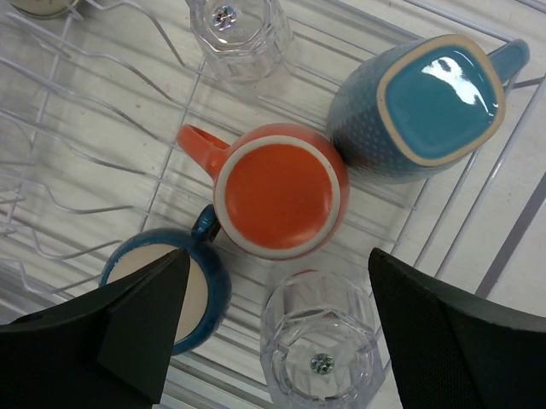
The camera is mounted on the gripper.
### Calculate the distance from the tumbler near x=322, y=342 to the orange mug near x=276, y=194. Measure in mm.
85 millimetres.

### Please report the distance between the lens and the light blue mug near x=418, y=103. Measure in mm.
139 millimetres.

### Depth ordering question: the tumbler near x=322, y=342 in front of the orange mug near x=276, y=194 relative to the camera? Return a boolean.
False

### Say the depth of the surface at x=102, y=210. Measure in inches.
11.5 inches.

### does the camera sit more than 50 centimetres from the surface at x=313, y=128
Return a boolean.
False

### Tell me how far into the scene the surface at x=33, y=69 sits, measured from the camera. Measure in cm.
28.0 centimetres.

